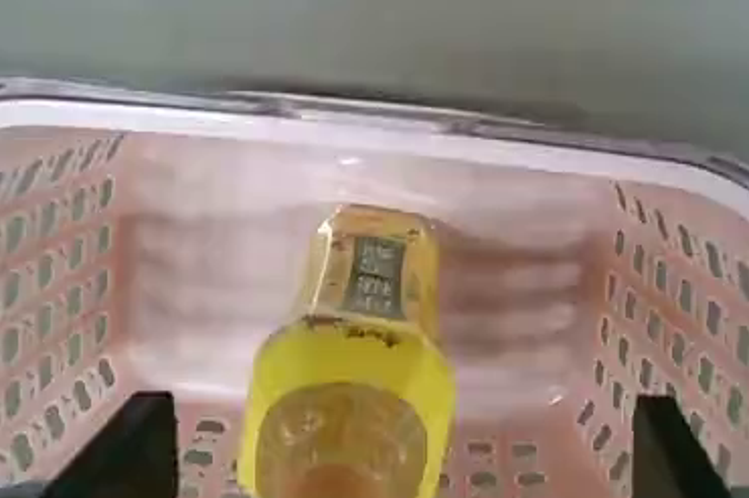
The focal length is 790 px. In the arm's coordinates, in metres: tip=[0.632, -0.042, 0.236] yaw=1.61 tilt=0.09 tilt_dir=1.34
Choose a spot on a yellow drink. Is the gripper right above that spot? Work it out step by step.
Yellow drink: at (347, 405)
Going straight down, the gripper lands at: (403, 183)
Error right in the image: about -0.016 m
Error up in the image: about -0.027 m
Image right, in the arm's axes = (cos(yaw), sin(yaw)) = (cos(1.61), sin(1.61)) = (-0.039, 0.999)
Image up, in the arm's axes = (-sin(yaw), cos(yaw)) = (-0.999, -0.039)
Move = error right * image right + error up * image up = -0.016 * (-0.039, 0.999) + (-0.027) * (-0.999, -0.039) = (0.028, -0.015) m
Target = tip + move = (0.632, -0.042) + (0.028, -0.015) = (0.660, -0.057) m
Distance to move = sqrt(0.028^2 + (-0.015)^2) = 0.032 m
Lined up (within 0.02 m)? 0.032 >= 0.02, so no
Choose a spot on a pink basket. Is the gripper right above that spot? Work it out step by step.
Pink basket: at (709, 322)
Going straight down, the gripper lands at: (403, 183)
Error right in the image: about 0.111 m
Error up in the image: about -0.032 m
Image right, in the arm's axes = (cos(yaw), sin(yaw)) = (cos(1.61), sin(1.61)) = (-0.039, 0.999)
Image up, in the arm's axes = (-sin(yaw), cos(yaw)) = (-0.999, -0.039)
Move = error right * image right + error up * image up = 0.111 * (-0.039, 0.999) + (-0.032) * (-0.999, -0.039) = (0.028, 0.112) m
Target = tip + move = (0.632, -0.042) + (0.028, 0.112) = (0.660, 0.070) m
Distance to move = sqrt(0.028^2 + 0.112^2) = 0.115 m
Lined up (within 0.02 m)? 0.115 >= 0.02, so no
